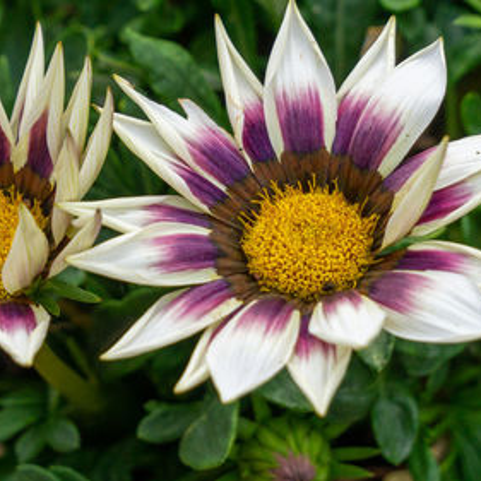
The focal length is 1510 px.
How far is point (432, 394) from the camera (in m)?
0.321
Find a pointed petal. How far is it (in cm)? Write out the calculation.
Location: (154, 255)
Opposite edges: (67, 259), (218, 254)
Size in the image = √((218 − 67)² + (259 − 254)²) = 151 px
Real size ≈ 2.4 cm
Depth = focal length × real size ÷ size in the image = 1510 × 2.4 ÷ 151 = 24.0 cm
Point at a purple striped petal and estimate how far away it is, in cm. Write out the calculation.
Location: (175, 319)
Opposite edges: (101, 356), (230, 290)
Size in the image = √((230 − 101)² + (356 − 290)²) = 145 px
Real size ≈ 2.3 cm
Depth = focal length × real size ÷ size in the image = 1510 × 2.3 ÷ 145 = 24.0 cm
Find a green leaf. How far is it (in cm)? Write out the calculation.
Location: (172, 71)
Opposite edges: (125, 31), (221, 110)
Size in the image = √((221 − 125)² + (110 − 31)²) = 124 px
Real size ≈ 2.5 cm
Depth = focal length × real size ÷ size in the image = 1510 × 2.5 ÷ 124 = 30.4 cm
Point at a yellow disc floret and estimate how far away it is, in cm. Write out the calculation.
Location: (307, 242)
Opposite edges: (243, 237), (370, 247)
Size in the image = √((370 − 243)² + (247 − 237)²) = 127 px
Real size ≈ 2.2 cm
Depth = focal length × real size ÷ size in the image = 1510 × 2.2 ÷ 127 = 26.2 cm
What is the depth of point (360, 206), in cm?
26.0
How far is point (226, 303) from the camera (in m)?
0.242
